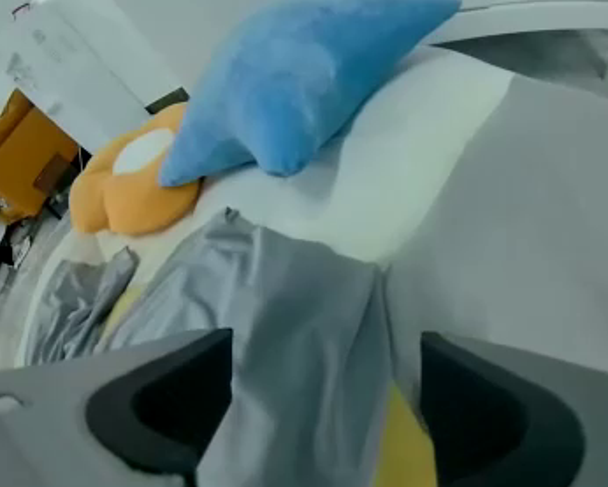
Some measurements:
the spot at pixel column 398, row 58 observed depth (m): 0.203
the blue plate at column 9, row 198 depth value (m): not in view
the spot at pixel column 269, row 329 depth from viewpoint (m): 0.162
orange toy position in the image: column 125, row 187
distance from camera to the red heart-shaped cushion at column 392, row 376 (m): can't see any red heart-shaped cushion
